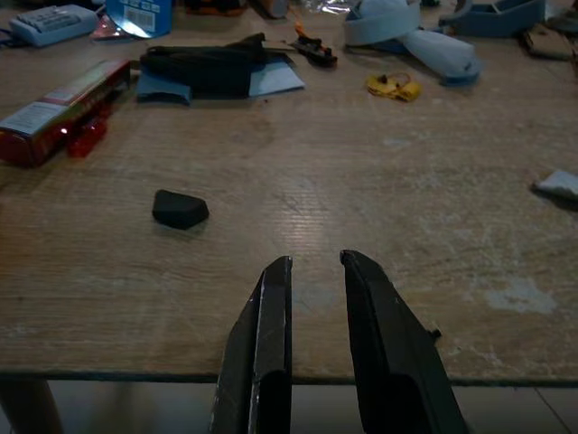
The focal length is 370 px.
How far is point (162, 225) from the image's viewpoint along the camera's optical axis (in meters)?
0.22

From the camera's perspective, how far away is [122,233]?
8.38 inches

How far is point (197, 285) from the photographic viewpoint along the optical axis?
18.7 centimetres

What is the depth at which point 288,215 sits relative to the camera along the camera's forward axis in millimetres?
224

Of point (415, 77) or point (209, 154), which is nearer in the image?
point (209, 154)

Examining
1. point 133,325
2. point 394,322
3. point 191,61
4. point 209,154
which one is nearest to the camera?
point 394,322

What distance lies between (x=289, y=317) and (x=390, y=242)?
0.462 feet

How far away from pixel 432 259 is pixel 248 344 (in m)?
0.15

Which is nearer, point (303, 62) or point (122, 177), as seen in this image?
point (122, 177)

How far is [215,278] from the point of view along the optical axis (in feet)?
0.62

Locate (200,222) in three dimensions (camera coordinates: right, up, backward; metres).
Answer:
(-0.052, -0.004, -0.220)

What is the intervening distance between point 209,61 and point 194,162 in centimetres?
11.0

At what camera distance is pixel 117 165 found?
0.26 metres

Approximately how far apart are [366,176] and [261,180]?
0.07 m

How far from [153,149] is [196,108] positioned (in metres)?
0.07

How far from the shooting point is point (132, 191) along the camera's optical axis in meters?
0.24

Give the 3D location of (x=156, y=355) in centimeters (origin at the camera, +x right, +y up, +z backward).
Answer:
(-5.7, -6.0, -16.1)

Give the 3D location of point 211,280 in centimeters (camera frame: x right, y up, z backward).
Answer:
(-3.9, -3.3, -18.9)

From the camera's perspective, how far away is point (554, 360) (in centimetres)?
16.1

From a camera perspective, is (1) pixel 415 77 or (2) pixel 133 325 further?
(1) pixel 415 77

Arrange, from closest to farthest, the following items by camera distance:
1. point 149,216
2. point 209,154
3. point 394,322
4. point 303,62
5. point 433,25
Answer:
point 394,322, point 149,216, point 209,154, point 303,62, point 433,25

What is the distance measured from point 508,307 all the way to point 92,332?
0.19 metres

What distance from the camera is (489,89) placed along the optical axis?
13.84 inches
